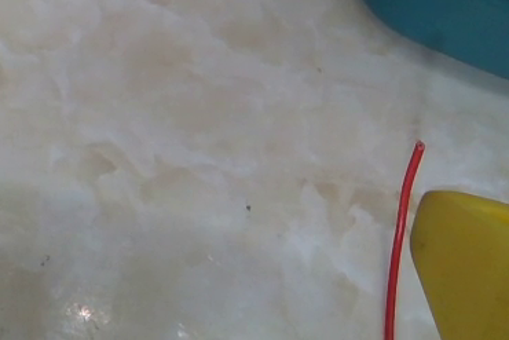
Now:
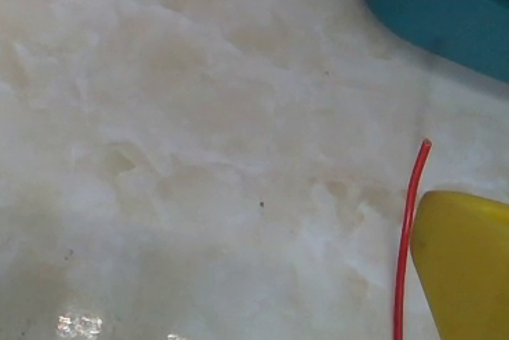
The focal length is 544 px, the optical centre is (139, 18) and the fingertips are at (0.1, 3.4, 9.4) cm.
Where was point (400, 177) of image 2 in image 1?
[394, 178]
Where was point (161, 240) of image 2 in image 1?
[142, 244]
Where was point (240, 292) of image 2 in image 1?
[223, 299]
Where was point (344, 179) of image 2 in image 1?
[336, 181]
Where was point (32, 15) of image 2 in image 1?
[11, 11]
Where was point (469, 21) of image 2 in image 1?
[467, 16]
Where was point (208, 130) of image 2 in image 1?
[193, 129]
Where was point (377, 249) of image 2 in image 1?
[368, 254]
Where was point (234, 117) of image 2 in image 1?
[221, 116]
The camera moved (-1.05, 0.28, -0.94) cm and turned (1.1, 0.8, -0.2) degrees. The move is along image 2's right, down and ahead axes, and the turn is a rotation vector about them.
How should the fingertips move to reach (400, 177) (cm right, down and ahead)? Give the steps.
In image 1: (394, 178)
Lens distortion: small
Corrected for the turn = (394, 178) rotated by (-1.1, -0.8, 0.2) degrees = (386, 189)
Parallax in x = 386 − 400 = -14 px
Pixels from centre = 386 − 139 = 247 px
Depth = (focal length × move right − pixels from centre × move ahead) / parallax = (544 × (-1.05) − 247 × (-0.94)) / (-14) = (-571.2 − (-232.18)) / (-14) = -339.02 / (-14) = 24.2 cm
Right of the camera ≈ 11.8 cm
Down from the camera ≈ 7.2 cm
From the fingertips = (right, down, depth) − fingertips = (11.8, 7.2, 24.2) − (0.1, 3.4, 9.4) = (11.7, 3.8, 14.8) cm
Between the fingers? no
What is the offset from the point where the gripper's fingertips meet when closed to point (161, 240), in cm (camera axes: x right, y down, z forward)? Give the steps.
In image 1: (142, 244)
Lens distortion: small
Corrected for the turn = (142, 244) rotated by (-1.1, -0.8, 0.2) degrees = (134, 256)
Parallax in x = 134 − 161 = -27 px
Pixels from centre = 134 − 139 = -5 px
Depth = (focal length × move right − pixels from centre × move ahead) / parallax = (544 × (-1.05) − (-5) × (-0.94)) / (-27) = (-571.2 − 4.7) / (-27) = -575.9 / (-27) = 21.3 cm
Right of the camera = (x − centre x) × depth / focal length = (161 − 139) × 21.3 / 544 = 0.9 cm
Down from the camera = (y − centre y) × depth / focal length = (240 − 18) × 21.3 / 544 = 8.7 cm
From the fingertips = (right, down, depth) − fingertips = (0.9, 8.7, 21.3) − (0.1, 3.4, 9.4) = (0.8, 5.3, 11.9) cm
Between the fingers? no
